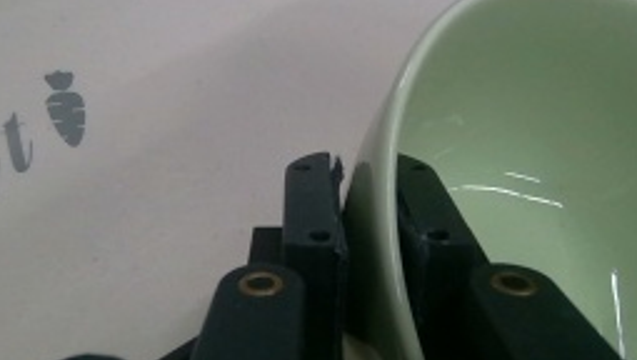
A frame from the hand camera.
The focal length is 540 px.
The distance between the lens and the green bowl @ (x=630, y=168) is 13.3 cm.
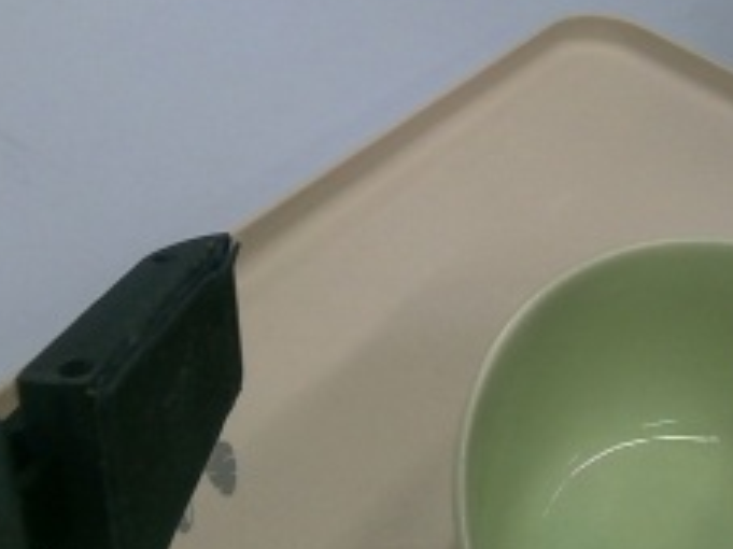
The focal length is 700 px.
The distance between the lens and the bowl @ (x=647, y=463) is 18.0 cm.
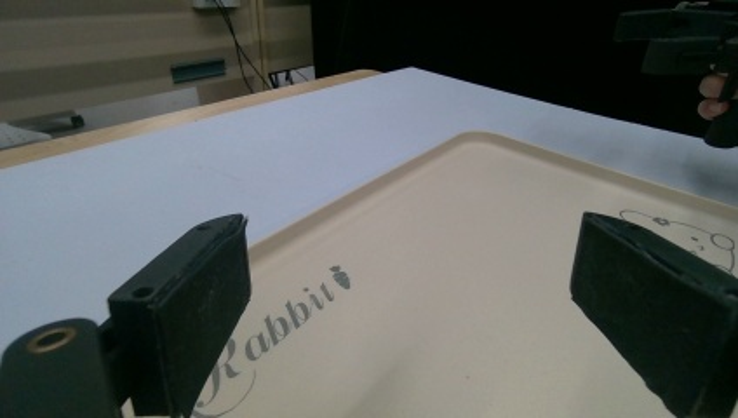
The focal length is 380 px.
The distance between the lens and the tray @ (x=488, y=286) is 21.5 cm.
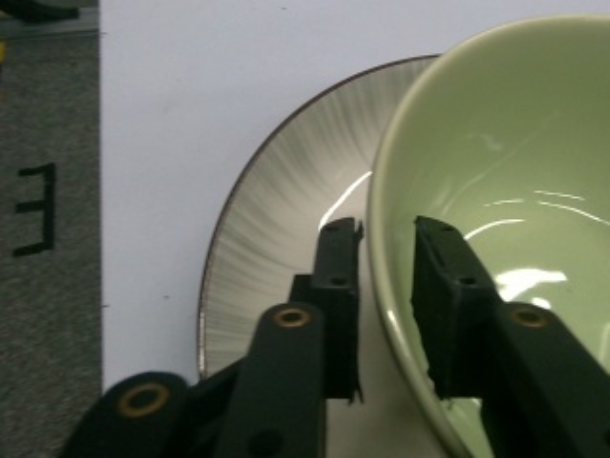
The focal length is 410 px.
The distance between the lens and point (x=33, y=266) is 75.5 cm.
